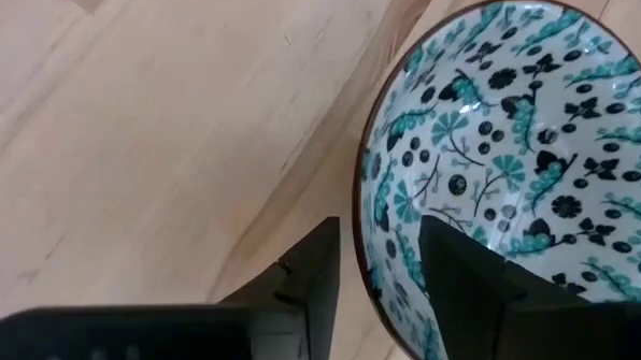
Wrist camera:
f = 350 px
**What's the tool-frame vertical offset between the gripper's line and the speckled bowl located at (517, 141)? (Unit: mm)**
Up by 14 mm

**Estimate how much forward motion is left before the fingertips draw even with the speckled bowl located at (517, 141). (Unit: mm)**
51 mm

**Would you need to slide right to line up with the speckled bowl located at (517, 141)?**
Yes

